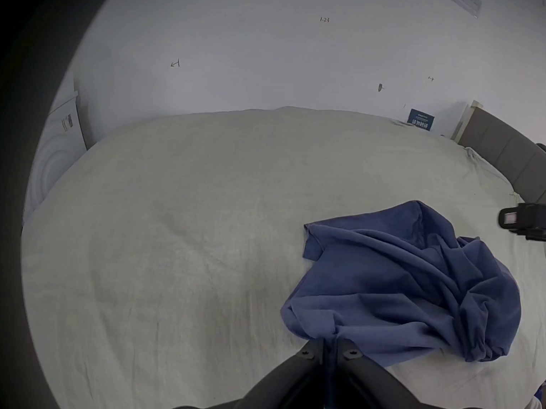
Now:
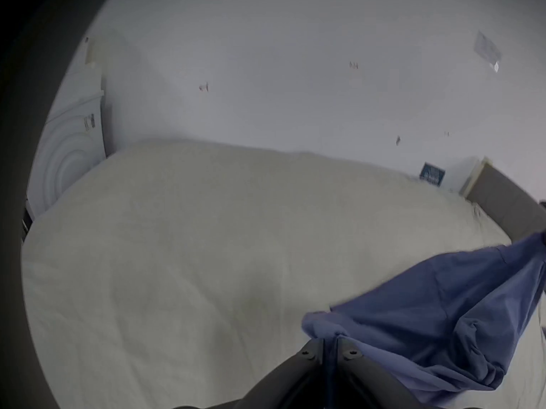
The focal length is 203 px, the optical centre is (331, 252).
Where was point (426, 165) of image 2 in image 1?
[413, 111]
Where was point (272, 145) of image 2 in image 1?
[251, 106]
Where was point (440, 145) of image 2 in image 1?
[425, 90]
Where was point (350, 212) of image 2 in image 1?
[331, 148]
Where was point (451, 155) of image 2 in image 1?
[438, 100]
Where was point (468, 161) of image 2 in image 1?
[457, 107]
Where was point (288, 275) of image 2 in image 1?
[263, 202]
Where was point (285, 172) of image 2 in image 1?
[264, 124]
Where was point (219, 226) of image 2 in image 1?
[195, 172]
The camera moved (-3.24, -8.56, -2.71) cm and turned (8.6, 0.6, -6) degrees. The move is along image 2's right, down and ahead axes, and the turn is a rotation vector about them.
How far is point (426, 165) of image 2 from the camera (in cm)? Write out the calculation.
Match in image 1: (413, 111)
Lens distortion: too large to triangulate
Estimated depth ~ 102.5 cm
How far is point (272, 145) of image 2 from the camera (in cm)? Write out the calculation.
Match in image 1: (251, 106)
Lens distortion: too large to triangulate
Estimated depth ~ 84.9 cm
